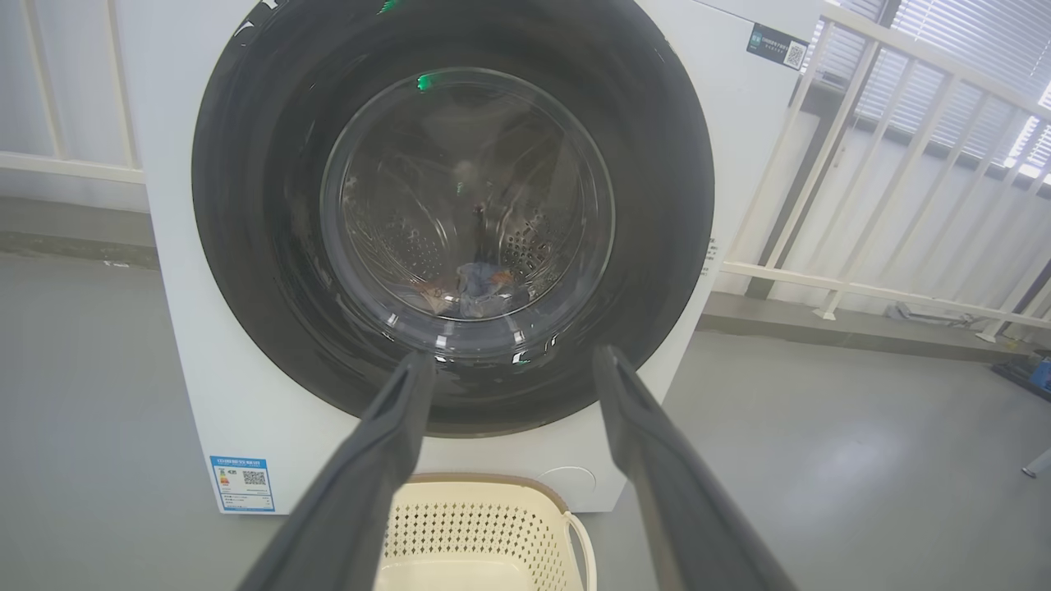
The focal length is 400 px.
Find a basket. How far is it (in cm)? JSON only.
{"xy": [476, 538], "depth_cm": 53.1}
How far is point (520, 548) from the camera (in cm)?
53.3
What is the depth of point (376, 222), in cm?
40.2
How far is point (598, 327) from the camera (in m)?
0.436
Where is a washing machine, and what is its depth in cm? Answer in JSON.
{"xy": [454, 173], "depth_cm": 40.5}
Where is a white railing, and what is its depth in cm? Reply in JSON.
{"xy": [921, 231], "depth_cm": 129.5}
